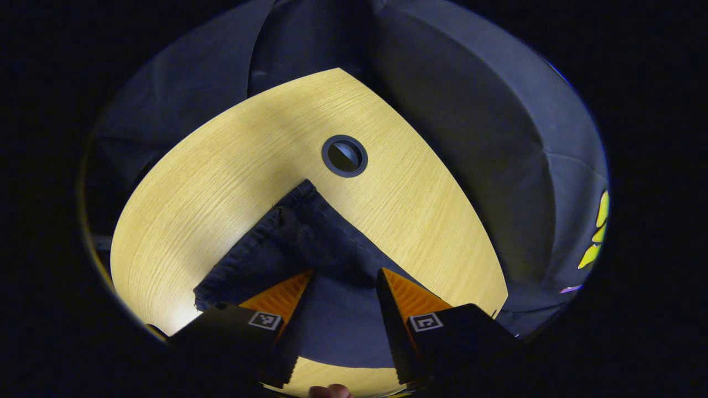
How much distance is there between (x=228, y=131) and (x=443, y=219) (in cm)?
40.4

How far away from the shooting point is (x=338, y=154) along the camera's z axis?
245 millimetres

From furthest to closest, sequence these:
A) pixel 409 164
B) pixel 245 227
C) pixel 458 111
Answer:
pixel 409 164
pixel 458 111
pixel 245 227

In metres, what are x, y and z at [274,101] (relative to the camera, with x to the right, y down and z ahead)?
(-0.124, -0.182, 0.217)

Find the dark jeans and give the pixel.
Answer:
(298,243)

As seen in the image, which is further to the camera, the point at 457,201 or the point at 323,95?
the point at 457,201

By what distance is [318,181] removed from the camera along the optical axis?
0.223 meters

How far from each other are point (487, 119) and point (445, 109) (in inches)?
2.99

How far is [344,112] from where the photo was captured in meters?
0.268

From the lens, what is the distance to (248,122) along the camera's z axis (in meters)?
0.194

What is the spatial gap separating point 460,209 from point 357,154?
0.273m

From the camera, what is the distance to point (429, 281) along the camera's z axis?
27.0cm

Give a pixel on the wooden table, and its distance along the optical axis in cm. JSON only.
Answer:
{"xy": [232, 155], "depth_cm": 17.9}

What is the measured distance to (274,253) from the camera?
0.169 meters

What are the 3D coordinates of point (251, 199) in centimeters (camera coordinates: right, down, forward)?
(-11.8, -0.4, 18.2)

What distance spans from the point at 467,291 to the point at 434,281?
164 mm

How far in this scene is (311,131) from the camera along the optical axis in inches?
9.23

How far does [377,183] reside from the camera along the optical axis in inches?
10.39

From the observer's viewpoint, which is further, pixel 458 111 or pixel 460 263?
pixel 460 263
